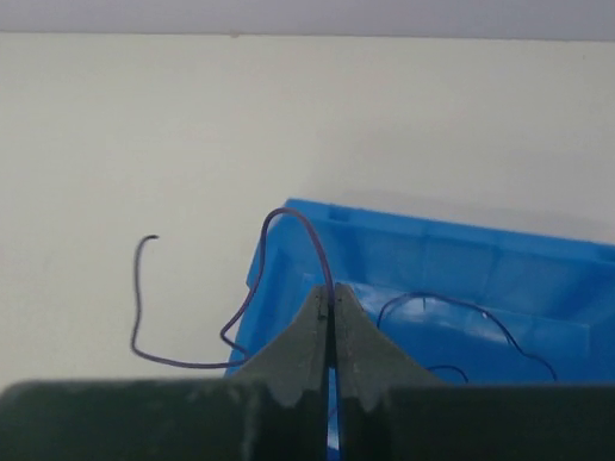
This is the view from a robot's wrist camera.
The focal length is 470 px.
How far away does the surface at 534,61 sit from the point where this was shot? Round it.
0.39 m, roughly.

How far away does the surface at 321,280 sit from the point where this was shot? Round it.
0.35 m, roughly.

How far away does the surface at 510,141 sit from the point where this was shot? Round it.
0.36 m, roughly.

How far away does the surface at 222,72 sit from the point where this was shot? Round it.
0.47 m, roughly.

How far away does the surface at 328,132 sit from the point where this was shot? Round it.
0.41 m, roughly.

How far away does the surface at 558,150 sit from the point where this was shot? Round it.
0.35 m, roughly.

